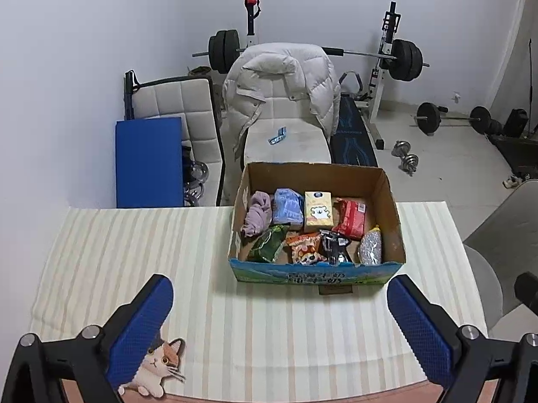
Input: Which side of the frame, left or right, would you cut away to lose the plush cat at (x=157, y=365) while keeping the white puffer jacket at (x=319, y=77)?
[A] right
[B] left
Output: [B] left
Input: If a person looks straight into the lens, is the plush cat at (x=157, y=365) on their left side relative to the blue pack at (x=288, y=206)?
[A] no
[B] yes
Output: [A] no
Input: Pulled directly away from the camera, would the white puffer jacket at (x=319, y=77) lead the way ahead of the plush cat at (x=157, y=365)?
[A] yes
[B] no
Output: [A] yes
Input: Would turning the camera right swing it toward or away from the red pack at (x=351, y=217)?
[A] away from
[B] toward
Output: [B] toward
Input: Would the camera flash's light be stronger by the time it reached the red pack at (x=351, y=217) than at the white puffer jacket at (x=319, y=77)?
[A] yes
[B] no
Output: [A] yes
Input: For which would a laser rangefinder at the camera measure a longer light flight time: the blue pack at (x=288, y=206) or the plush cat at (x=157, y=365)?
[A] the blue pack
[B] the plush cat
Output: [A] the blue pack
